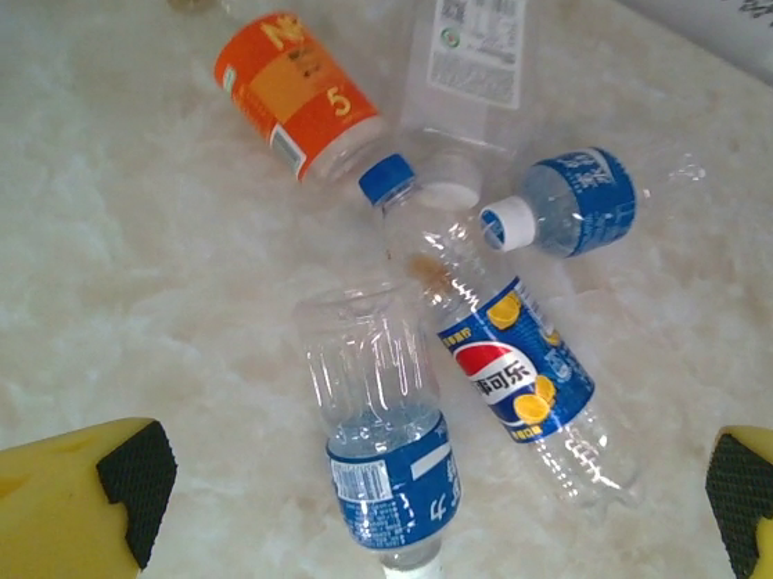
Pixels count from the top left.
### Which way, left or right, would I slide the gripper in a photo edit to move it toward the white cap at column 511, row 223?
right

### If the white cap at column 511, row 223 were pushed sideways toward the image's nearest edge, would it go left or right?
right

